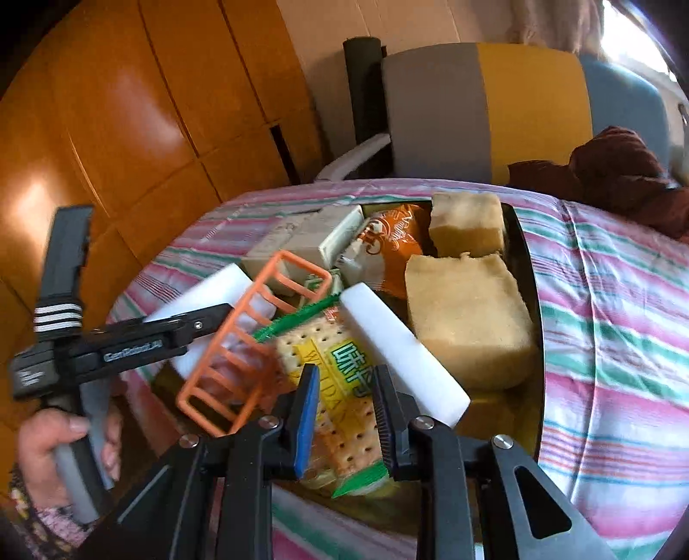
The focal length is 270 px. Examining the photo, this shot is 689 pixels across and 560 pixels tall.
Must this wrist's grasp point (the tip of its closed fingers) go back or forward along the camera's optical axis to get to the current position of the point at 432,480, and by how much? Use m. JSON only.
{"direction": "back", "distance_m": 0.078}

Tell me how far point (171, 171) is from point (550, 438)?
1010 millimetres

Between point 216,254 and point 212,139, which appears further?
point 212,139

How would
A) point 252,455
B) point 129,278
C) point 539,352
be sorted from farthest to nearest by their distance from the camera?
point 129,278 → point 539,352 → point 252,455

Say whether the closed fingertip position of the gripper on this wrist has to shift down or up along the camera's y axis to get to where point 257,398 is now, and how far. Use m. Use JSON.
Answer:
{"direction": "down", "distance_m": 0.026}

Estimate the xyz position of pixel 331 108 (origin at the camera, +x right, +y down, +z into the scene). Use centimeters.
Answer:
(-6.2, -98.6, 109.2)

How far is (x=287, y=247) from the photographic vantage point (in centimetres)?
24.7

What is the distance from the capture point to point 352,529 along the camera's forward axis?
0.12m

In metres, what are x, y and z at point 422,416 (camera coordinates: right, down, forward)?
(0.023, 0.034, 0.070)

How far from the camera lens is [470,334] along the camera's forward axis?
0.420 feet

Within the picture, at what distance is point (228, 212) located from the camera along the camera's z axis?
61.1 centimetres

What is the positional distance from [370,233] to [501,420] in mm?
177

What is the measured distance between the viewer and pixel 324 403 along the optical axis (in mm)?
122

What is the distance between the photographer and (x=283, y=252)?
214 mm

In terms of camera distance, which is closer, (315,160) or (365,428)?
(365,428)

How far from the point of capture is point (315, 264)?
235mm

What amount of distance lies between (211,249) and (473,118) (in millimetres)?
861

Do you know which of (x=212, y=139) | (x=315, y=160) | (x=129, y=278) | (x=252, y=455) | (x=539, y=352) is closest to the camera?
(x=252, y=455)

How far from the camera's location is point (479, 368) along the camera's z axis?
0.416ft

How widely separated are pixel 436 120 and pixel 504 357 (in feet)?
2.98

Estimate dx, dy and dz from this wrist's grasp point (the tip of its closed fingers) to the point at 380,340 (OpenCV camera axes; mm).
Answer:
(17, -17, 5)

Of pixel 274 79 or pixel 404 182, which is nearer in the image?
pixel 404 182

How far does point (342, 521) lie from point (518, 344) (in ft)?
0.48

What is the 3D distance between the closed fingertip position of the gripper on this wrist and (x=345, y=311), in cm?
3.9

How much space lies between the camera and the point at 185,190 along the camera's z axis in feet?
2.34

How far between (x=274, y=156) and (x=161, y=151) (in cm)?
52.1

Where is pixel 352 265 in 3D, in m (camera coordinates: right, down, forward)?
(0.008, -0.031, 0.228)
